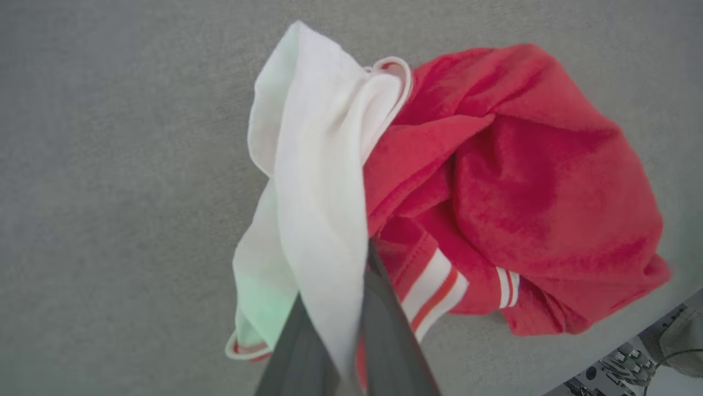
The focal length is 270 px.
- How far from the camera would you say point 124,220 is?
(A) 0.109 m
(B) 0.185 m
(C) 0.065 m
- (B)
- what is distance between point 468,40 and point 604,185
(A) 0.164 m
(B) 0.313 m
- (A)
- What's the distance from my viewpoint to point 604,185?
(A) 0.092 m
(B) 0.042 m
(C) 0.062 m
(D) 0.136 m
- (D)
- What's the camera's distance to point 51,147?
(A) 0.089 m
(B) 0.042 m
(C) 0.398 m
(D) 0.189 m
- (D)
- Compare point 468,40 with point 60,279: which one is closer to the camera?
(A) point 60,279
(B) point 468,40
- (A)
